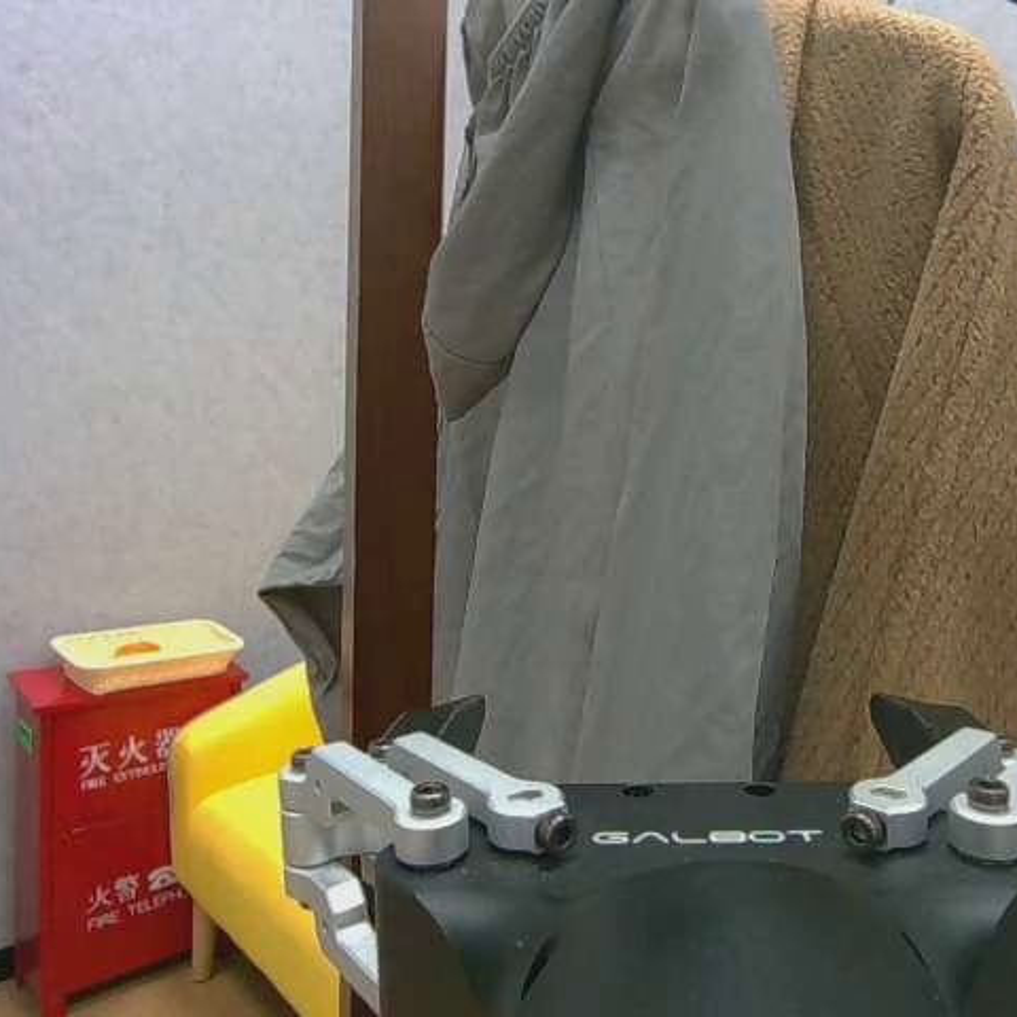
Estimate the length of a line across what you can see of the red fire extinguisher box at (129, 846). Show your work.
True span ≈ 54.4 cm
Edge pixels: (128, 690), (131, 970)
Span in pixels = √((131 − 128)² + (970 − 690)²) = 280 px
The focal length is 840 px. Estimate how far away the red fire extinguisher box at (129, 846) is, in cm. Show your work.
Depth = focal length × true span / span in pixels = 840 × 54.4 / 280 = 163.2 cm
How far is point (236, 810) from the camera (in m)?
1.498
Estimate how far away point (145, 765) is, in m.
1.550
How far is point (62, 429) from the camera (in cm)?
156.8
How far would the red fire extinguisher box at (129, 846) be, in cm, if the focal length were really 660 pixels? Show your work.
Depth = focal length × true span / span in pixels = 660 × 54.4 / 280 = 128.2 cm
